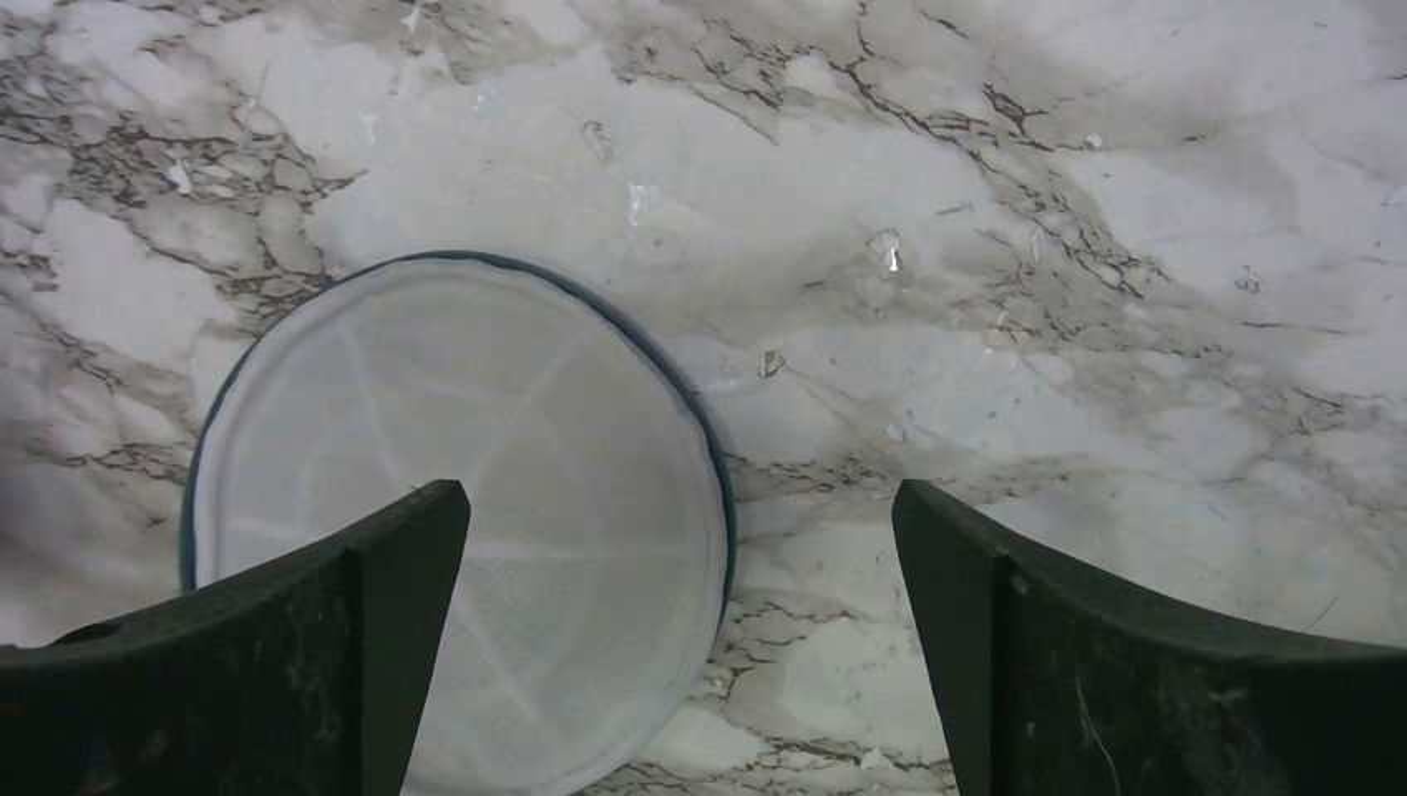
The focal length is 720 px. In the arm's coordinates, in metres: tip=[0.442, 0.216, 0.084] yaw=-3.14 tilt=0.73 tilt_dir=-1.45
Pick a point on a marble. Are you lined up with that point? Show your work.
Marble: pixel (813, 216)
Going straight down, the gripper lands at: (706, 430)
Error right in the image ≈ 0.030 m
Error up in the image ≈ 0.061 m
Image right, in the arm's axes = (cos(yaw), sin(yaw)) = (cos(-3.14), sin(-3.14)) = (-1.000, -0.002)
Image up, in the arm's axes = (-sin(yaw), cos(yaw)) = (0.002, -1.000)
Move = error right * image right + error up * image up = 0.030 * (-1.000, -0.002) + 0.061 * (0.002, -1.000) = (-0.030, -0.061) m
Target = tip + move = (0.442, 0.216) + (-0.030, -0.061) = (0.412, 0.155) m
Length of the move = sqrt((-0.030)^2 + (-0.061)^2) = 0.068 m
Lined up (within 0.02 m)? 0.068 >= 0.02, so no
